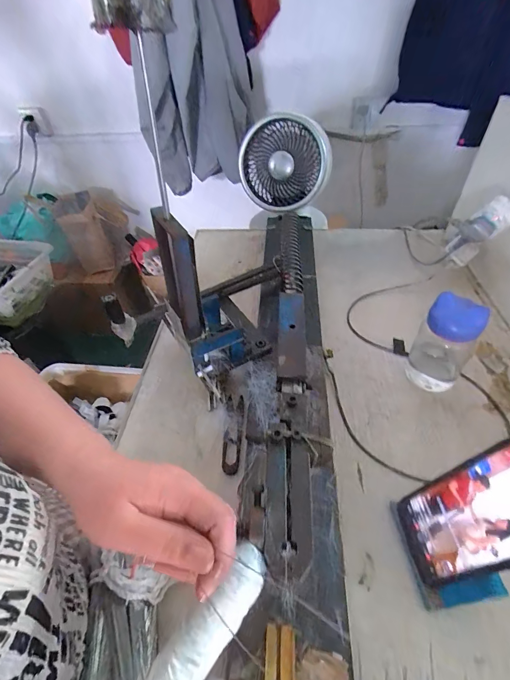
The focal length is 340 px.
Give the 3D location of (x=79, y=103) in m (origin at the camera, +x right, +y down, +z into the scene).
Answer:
(-0.575, -0.777, 1.105)

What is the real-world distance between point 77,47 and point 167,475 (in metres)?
1.32

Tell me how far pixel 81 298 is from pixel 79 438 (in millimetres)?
1350

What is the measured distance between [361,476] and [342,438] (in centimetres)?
5.2

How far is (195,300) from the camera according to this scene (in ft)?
1.20

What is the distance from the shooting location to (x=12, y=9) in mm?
1004

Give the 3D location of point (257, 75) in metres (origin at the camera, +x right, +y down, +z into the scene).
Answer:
(0.006, -0.785, 1.000)

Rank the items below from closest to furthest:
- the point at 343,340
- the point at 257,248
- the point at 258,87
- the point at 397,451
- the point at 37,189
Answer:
the point at 397,451 → the point at 343,340 → the point at 257,248 → the point at 258,87 → the point at 37,189

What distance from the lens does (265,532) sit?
0.783ft

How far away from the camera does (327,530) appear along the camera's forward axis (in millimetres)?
337

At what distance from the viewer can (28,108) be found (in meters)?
1.20

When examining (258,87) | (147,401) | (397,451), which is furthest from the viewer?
(258,87)

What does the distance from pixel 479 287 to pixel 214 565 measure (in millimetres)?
684

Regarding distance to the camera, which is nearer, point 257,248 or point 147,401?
point 147,401

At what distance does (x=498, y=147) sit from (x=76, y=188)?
143.3 cm

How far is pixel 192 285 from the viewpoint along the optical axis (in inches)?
13.81

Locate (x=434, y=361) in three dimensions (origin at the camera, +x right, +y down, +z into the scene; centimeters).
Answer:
(27.3, 3.2, 51.2)

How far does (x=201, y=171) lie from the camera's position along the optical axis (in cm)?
108.7

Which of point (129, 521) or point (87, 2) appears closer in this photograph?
point (129, 521)

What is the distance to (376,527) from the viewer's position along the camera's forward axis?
1.244ft

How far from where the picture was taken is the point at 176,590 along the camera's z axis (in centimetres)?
33.4

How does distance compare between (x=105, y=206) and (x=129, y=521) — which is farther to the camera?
(x=105, y=206)

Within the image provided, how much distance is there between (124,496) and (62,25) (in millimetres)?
1362
